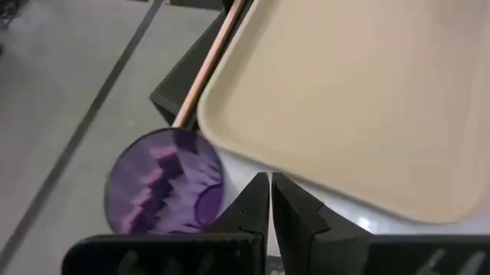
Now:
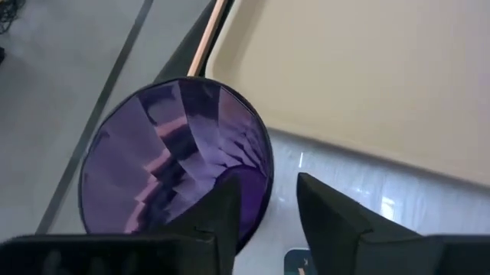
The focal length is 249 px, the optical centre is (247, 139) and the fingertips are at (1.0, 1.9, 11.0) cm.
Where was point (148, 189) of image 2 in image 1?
[143, 197]
